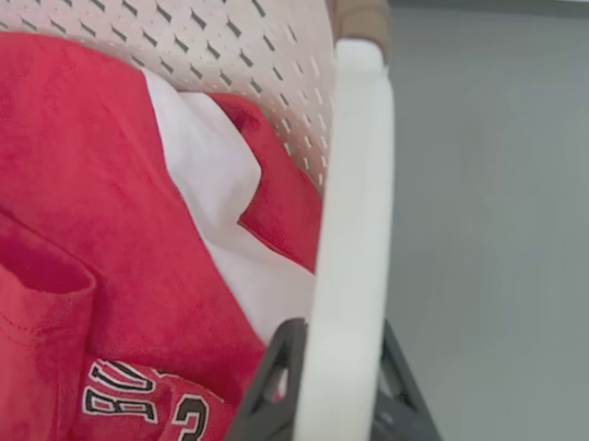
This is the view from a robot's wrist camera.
1. In this picture, how far from the camera is point (11, 54)? Use millimeters.
Roughly 189 mm.
2. Of point (526, 31) and point (161, 32), which is a longer way from the camera?
Point (526, 31).
3. Identify whichever of point (10, 235) and point (530, 258) lies farther from the camera.
Point (530, 258).
4. Given 68 mm, is point (179, 421) nearer the camera than that? Yes or no?
No.
5. How far is point (36, 414) from where the picture was taken? Use millimeters.
Roughly 171 mm.
